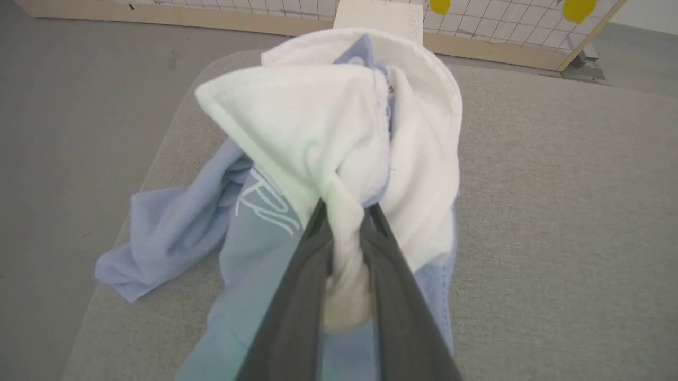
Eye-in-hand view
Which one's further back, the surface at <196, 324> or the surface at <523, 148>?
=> The surface at <523, 148> is the farther one.
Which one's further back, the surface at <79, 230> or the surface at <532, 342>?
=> The surface at <79, 230> is the farther one.
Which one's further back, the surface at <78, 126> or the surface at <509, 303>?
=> The surface at <78, 126> is the farther one.
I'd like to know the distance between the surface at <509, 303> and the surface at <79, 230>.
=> About 82.4 centimeters apart.
